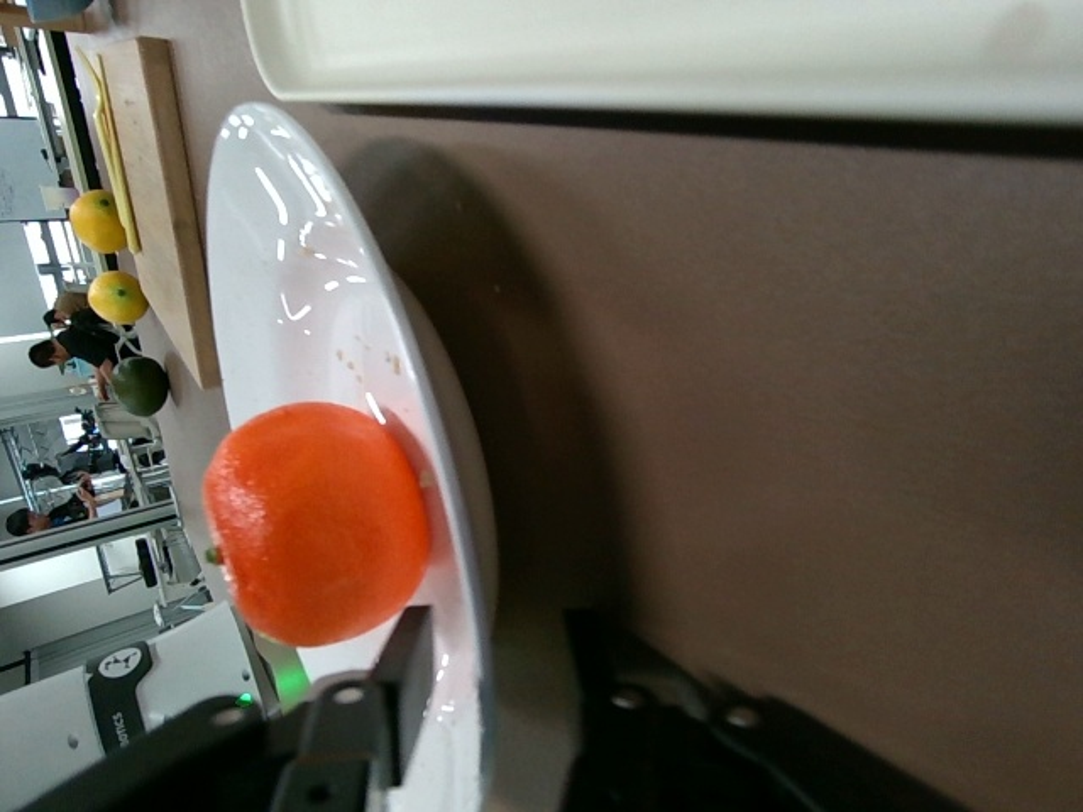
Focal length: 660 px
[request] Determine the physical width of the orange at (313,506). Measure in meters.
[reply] 0.059
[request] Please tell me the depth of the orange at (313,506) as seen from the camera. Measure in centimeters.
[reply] 18.0
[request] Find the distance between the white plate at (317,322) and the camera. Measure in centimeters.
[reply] 24.0
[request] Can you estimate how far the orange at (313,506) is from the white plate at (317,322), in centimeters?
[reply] 8.7
